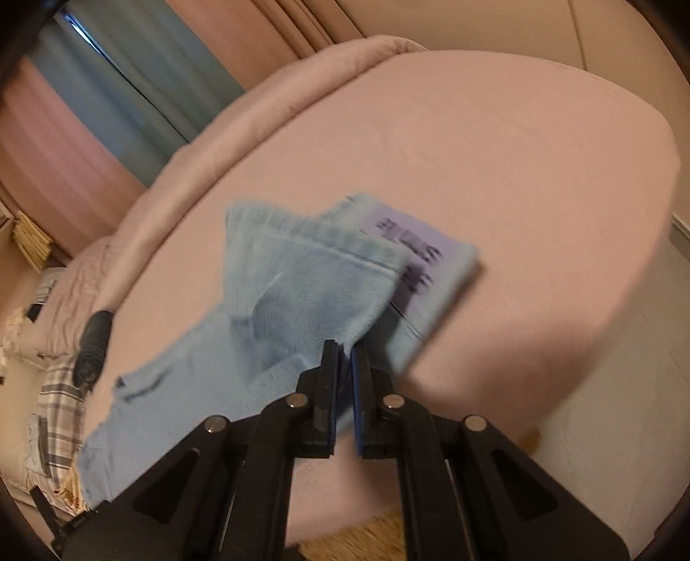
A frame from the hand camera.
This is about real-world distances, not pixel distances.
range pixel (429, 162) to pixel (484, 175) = 5cm.
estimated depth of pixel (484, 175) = 17cm.
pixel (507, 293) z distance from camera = 12cm.
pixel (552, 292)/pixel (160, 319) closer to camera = Pixel (552, 292).
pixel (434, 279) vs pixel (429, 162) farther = Pixel (429, 162).
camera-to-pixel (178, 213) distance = 55cm.
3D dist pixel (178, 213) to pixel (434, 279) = 65cm.
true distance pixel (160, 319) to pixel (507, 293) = 45cm.
